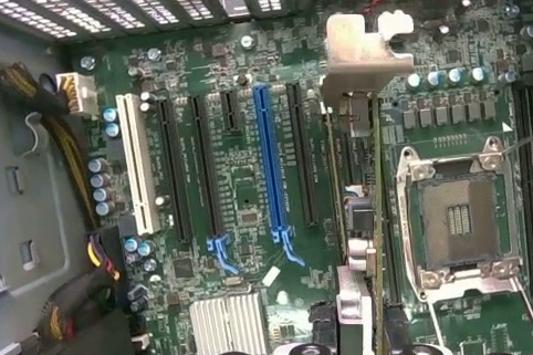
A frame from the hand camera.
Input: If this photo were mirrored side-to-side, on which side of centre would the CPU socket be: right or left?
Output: Left.
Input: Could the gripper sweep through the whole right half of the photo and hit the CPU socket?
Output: Yes.
